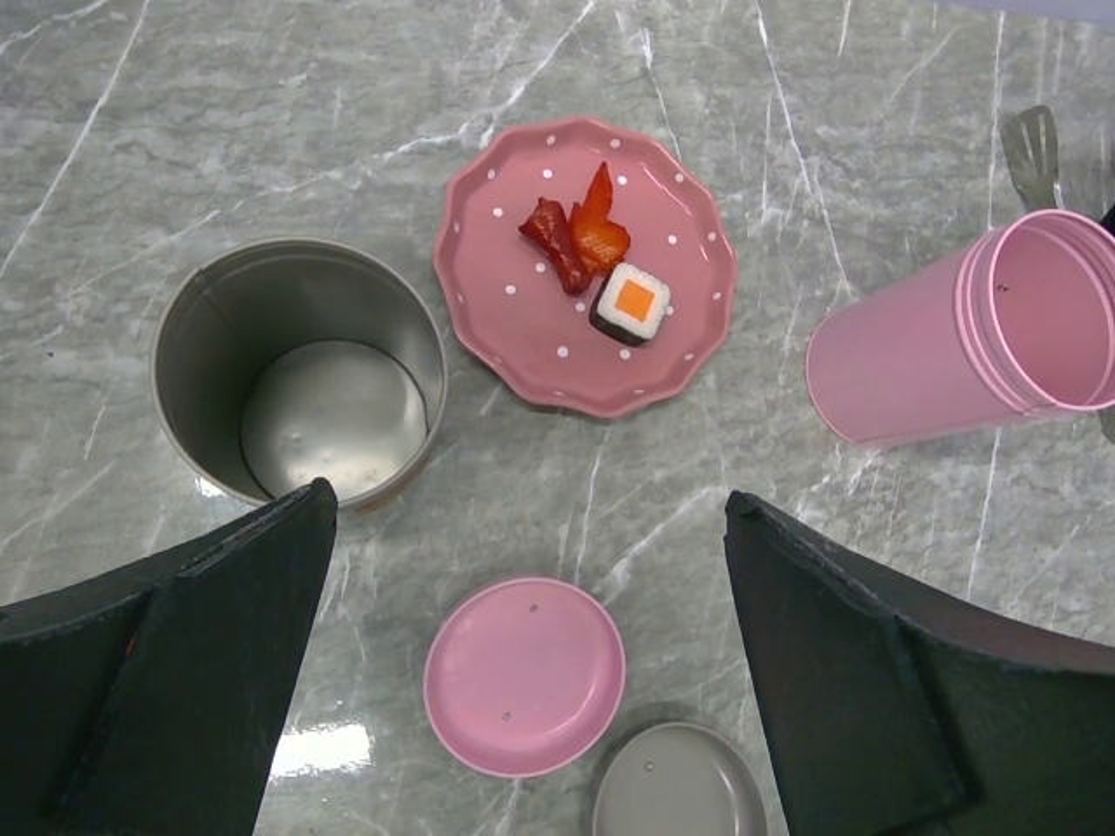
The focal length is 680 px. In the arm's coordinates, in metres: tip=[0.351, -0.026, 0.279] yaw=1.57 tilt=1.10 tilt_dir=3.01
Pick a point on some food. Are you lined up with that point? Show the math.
Food: pixel (633, 300)
Where the gripper would land if lowered vertically: (437, 541)
Offset right in the picture ≈ 0.110 m
Offset up in the picture ≈ 0.148 m
Picture right, in the arm's axes = (cos(yaw), sin(yaw)) = (cos(1.57), sin(1.57)) = (0.001, 1.000)
Picture up, in the arm's axes = (-sin(yaw), cos(yaw)) = (-1.000, 0.001)
Move = offset right × picture right + offset up × picture up = 0.110 × (0.001, 1.000) + 0.148 × (-1.000, 0.001) = (-0.148, 0.110) m
Target = tip + move = (0.351, -0.026) + (-0.148, 0.110) = (0.203, 0.084) m
Length of the move = √((-0.148)² + 0.110²) = 0.184 m
Lined up (within 0.02 m)? 0.184 ≥ 0.02, so no
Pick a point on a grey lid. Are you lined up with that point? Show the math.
Grey lid: pixel (680, 782)
Where the gripper would land if lowered vertically: (437, 541)
Offset right in the picture ≈ 0.150 m
Offset up in the picture ≈ -0.142 m
Picture right, in the arm's axes = (cos(yaw), sin(yaw)) = (cos(1.57), sin(1.57)) = (0.001, 1.000)
Picture up, in the arm's axes = (-sin(yaw), cos(yaw)) = (-1.000, 0.001)
Move = offset right × picture right + offset up × picture up = 0.150 × (0.001, 1.000) + (-0.142) × (-1.000, 0.001) = (0.142, 0.150) m
Target = tip + move = (0.351, -0.026) + (0.142, 0.150) = (0.493, 0.124) m
Length of the move = √(0.142² + 0.150²) = 0.207 m
Lined up (within 0.02 m)? 0.207 ≥ 0.02, so no
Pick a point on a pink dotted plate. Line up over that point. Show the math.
Pink dotted plate: pixel (513, 314)
Where the gripper would land if lowered vertically: (437, 541)
Offset right in the picture ≈ 0.039 m
Offset up in the picture ≈ 0.140 m
Picture right, in the arm's axes = (cos(yaw), sin(yaw)) = (cos(1.57), sin(1.57)) = (0.001, 1.000)
Picture up, in the arm's axes = (-sin(yaw), cos(yaw)) = (-1.000, 0.001)
Move = offset right × picture right + offset up × picture up = 0.039 × (0.001, 1.000) + 0.140 × (-1.000, 0.001) = (-0.140, 0.039) m
Target = tip + move = (0.351, -0.026) + (-0.140, 0.039) = (0.211, 0.013) m
Length of the move = √((-0.140)² + 0.039²) = 0.145 m
Lined up before the move (within 0.02 m)? 0.145 ≥ 0.02, so no
